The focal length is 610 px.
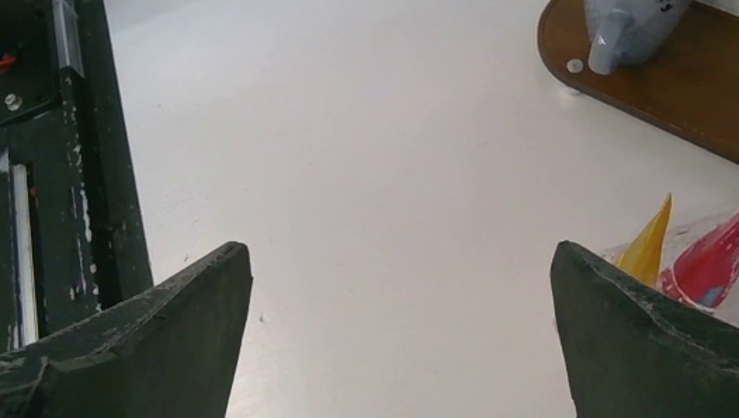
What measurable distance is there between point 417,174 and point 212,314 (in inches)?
12.45

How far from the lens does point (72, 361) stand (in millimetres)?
81

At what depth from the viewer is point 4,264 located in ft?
1.550

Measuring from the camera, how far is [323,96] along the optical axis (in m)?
0.473

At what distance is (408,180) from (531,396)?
16.4 centimetres

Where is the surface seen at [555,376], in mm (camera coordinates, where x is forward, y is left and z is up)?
(353, -110, -99)

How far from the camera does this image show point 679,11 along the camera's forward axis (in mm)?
339

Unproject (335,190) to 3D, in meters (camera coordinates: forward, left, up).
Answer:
(0.438, 0.024, 0.014)

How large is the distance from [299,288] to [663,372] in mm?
342

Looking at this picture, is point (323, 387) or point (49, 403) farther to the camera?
point (323, 387)

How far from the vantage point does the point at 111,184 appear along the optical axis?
493 mm

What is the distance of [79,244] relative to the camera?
1.535 feet

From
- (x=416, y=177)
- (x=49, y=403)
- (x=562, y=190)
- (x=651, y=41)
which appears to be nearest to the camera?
(x=49, y=403)

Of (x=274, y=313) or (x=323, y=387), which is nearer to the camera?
(x=323, y=387)

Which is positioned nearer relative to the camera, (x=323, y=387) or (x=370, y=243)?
(x=323, y=387)

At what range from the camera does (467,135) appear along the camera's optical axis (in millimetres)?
430

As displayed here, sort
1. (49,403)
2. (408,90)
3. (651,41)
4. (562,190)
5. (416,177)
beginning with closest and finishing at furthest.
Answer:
(49,403) < (651,41) < (562,190) < (416,177) < (408,90)

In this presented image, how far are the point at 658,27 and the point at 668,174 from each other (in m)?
0.097

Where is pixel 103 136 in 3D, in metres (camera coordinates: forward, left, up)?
(0.516, 0.221, 0.061)

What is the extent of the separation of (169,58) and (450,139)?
10.32 inches

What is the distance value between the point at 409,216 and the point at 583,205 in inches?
4.58

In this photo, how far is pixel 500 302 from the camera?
1.241 ft

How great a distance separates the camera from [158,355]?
9.5 cm
